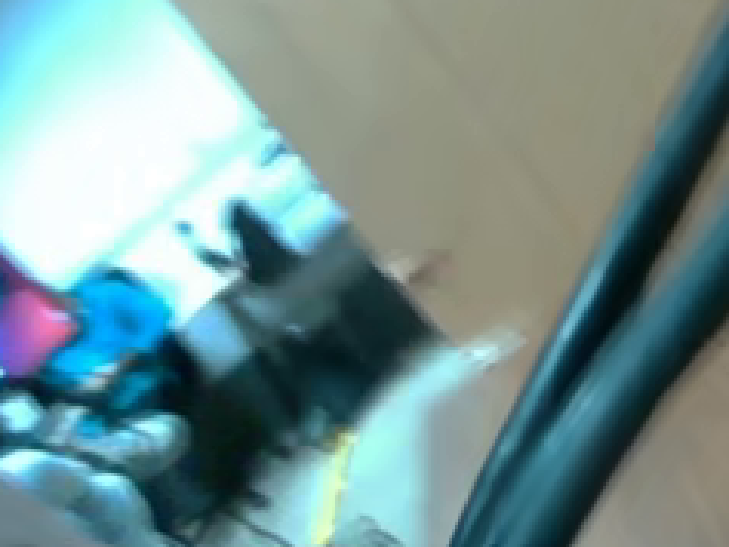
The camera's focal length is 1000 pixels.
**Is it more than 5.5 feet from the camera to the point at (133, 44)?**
Yes.

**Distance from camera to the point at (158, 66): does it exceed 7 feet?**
Yes.

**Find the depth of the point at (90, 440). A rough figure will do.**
Somewhere near 7 feet.

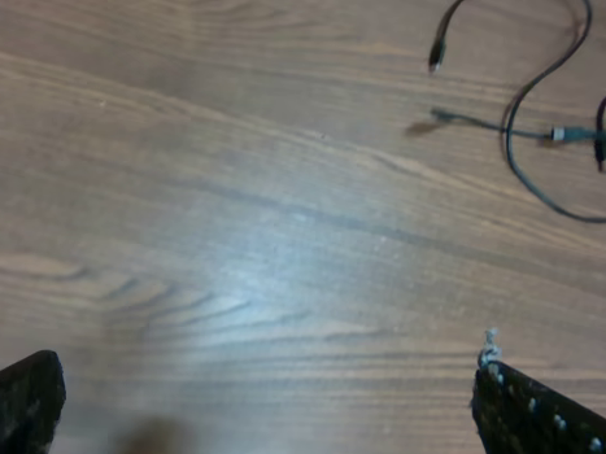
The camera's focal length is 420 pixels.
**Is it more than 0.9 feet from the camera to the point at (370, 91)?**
Yes.

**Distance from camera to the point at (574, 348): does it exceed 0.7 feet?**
Yes.

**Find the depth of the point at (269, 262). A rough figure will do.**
Somewhere near 1 foot.

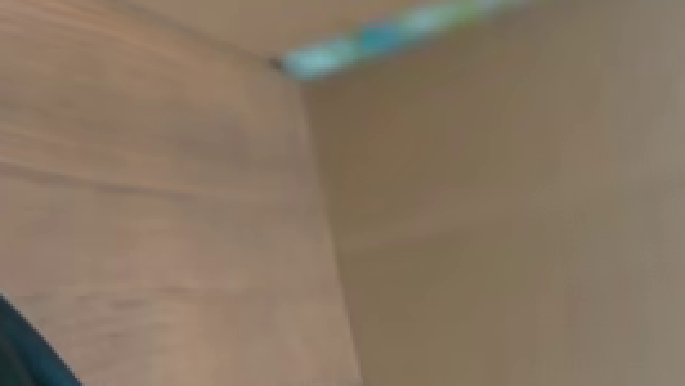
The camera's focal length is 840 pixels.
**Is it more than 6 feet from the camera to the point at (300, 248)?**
No.

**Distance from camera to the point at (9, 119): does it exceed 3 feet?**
No.

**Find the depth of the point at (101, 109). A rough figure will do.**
Somewhere near 2 feet.

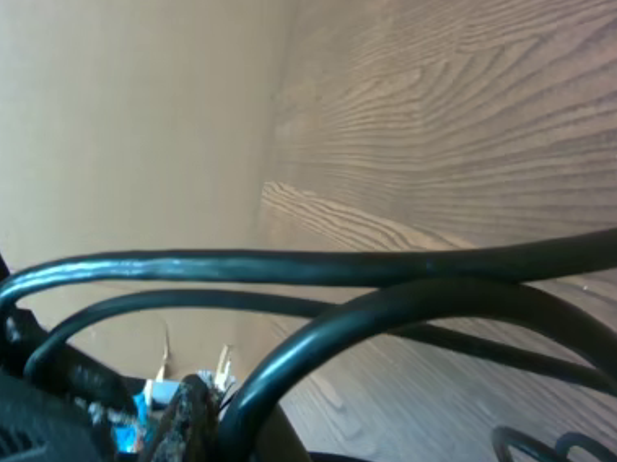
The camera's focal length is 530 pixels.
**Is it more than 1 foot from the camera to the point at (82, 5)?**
Yes.

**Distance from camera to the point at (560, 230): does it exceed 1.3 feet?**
No.

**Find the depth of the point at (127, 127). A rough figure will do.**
Somewhere near 3 feet.

